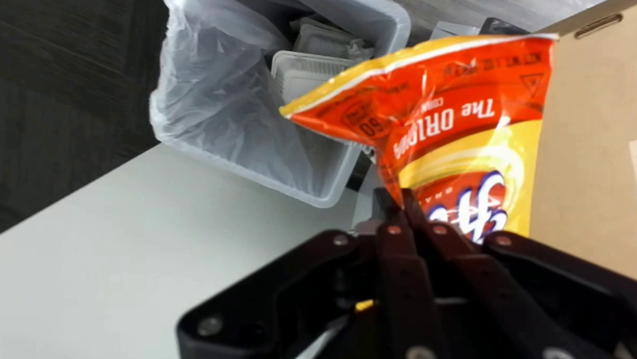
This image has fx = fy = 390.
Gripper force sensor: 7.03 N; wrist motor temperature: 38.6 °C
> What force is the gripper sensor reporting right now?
7.03 N
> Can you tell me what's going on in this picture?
A black robotic gripper holds a red and yellow chip bag near a lined waste bin that has clear plastic containers in it.
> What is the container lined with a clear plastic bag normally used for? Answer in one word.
Trash
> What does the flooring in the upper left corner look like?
It is a very dark floor, almost black.
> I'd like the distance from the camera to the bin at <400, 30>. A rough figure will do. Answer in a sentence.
Measured from the camera, the bin at <400, 30> is 581 mm away.
